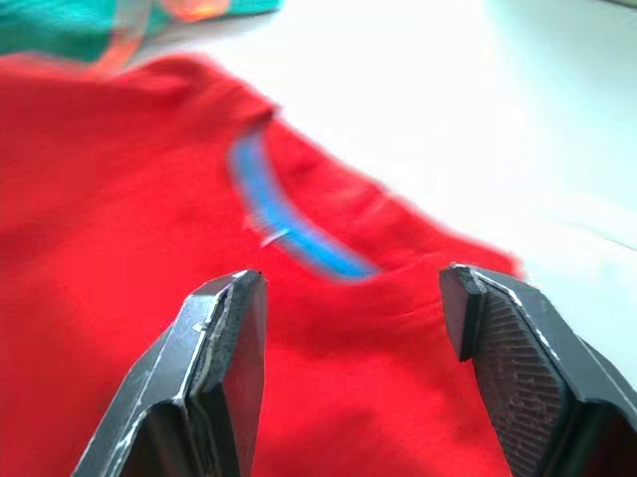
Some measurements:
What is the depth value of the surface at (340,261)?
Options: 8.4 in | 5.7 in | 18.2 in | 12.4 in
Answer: 5.7 in
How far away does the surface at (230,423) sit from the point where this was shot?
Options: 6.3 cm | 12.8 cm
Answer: 6.3 cm
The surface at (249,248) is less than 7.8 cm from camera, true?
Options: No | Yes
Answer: No
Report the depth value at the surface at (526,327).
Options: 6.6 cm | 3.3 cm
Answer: 6.6 cm
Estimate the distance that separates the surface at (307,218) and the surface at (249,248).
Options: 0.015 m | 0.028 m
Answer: 0.028 m
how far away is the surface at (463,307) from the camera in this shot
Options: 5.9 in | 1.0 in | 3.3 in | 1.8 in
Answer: 3.3 in
